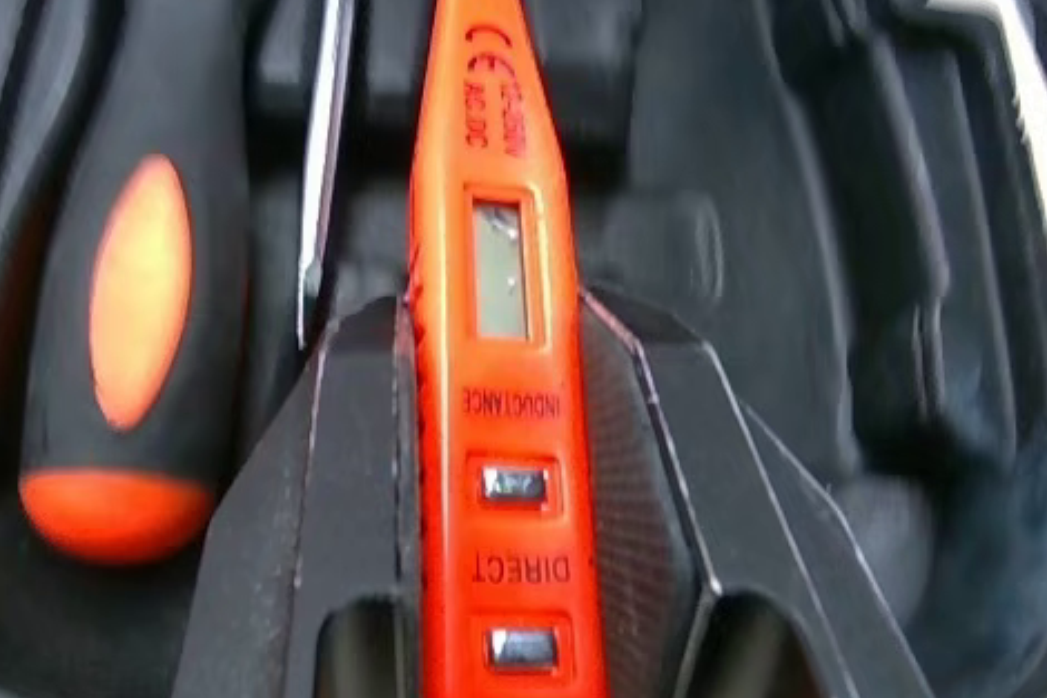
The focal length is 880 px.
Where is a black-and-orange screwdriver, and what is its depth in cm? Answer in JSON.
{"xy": [137, 355], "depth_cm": 10.3}
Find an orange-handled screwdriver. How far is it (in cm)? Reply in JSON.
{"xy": [513, 634], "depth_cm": 7.6}
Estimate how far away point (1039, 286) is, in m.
0.12
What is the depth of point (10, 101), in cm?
11.6
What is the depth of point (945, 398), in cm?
11.6
